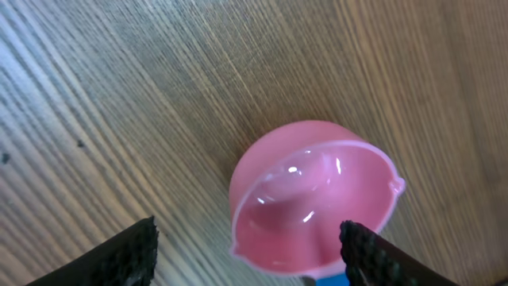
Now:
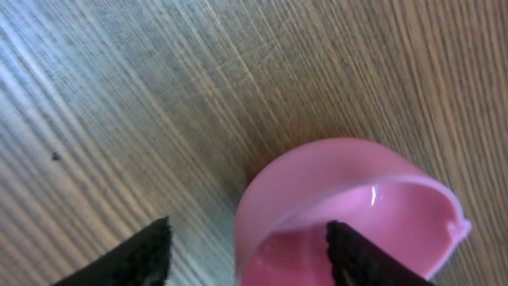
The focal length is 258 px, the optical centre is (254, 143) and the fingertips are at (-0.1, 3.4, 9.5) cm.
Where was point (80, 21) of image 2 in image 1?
[104, 34]
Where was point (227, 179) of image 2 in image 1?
[221, 160]
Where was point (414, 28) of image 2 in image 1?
[363, 38]
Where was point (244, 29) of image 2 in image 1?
[233, 40]
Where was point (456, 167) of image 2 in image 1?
[404, 147]
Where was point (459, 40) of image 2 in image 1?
[398, 48]
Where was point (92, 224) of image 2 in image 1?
[108, 202]
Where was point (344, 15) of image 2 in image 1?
[310, 29]
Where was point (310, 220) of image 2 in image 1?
[291, 191]
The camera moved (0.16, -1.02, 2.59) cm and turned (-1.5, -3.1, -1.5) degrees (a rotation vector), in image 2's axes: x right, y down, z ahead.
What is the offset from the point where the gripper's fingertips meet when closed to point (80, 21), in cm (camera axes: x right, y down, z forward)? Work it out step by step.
Match in image 1: (104, 34)
Lens distortion: small
Without the rotation = (104, 34) rotated by (1.5, 3.1, 1.5) degrees = (123, 26)
Disparity in x = 123 − 80 = 43 px
Pixels from centre = 123 − 254 = -131 px
Depth = (focal length × move right − pixels from centre × move ahead) / disparity = (258 × 0.16 − (-131) × 2.59) / 43 = (41.28 − (-339.29)) / 43 = 380.57 / 43 = 8.9 cm
Right of the camera = (x − centre x) × depth / focal length = (80 − 254) × 8.9 / 258 = -6.0 cm
Down from the camera = (y − centre y) × depth / focal length = (21 − 143) × 8.9 / 258 = -4.2 cm
Offset = (right, down, depth) − fingertips = (-6.0, -4.2, 8.9) − (-0.1, 3.4, 9.5) = (-5.9, -7.6, -0.6) cm
Between the fingers? no
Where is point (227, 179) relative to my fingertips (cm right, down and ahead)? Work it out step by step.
Match in image 1: (221, 160)
Lens distortion: small
Without the rotation = (221, 160) rotated by (1.5, 3.1, 1.5) degrees = (235, 152)
Disparity in y = 152 − 179 = -27 px
Pixels from centre = 152 − 143 = 9 px
Depth = (focal length × move down − pixels from centre × move ahead) / disparity = (258 × (-1.02) − 9 × 2.59) / (-27) = (-263.16 − 23.31) / (-27) = -286.47 / (-27) = 10.6 cm
Right of the camera = (x − centre x) × depth / focal length = (227 − 254) × 10.6 / 258 = -1.1 cm
Down from the camera = (y − centre y) × depth / focal length = (179 − 143) × 10.6 / 258 = 1.5 cm
Offset = (right, down, depth) − fingertips = (-1.1, 1.5, 10.6) − (-0.1, 3.4, 9.5) = (-1.0, -1.9, 1.1) cm
Between the fingers? no
